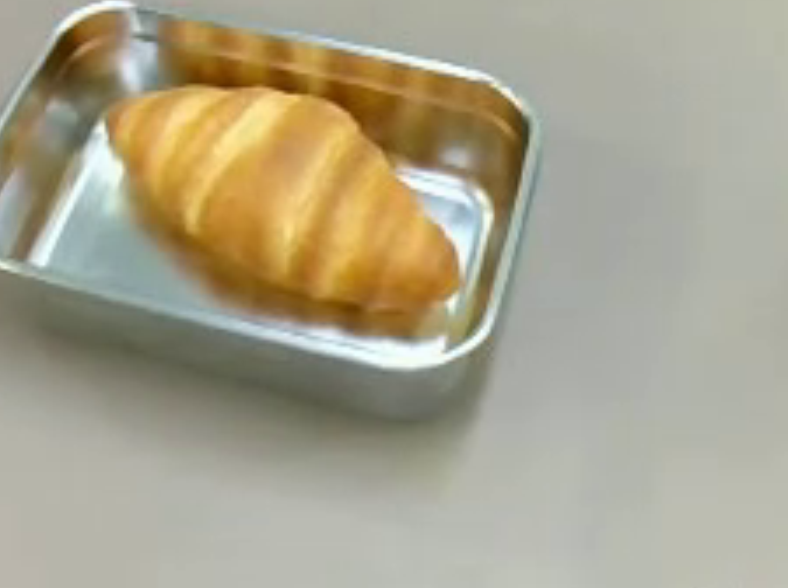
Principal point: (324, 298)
**Give the position of the croissant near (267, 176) in the camera frame (x right, y up, z backward), in mm.**
(-21, 42, -436)

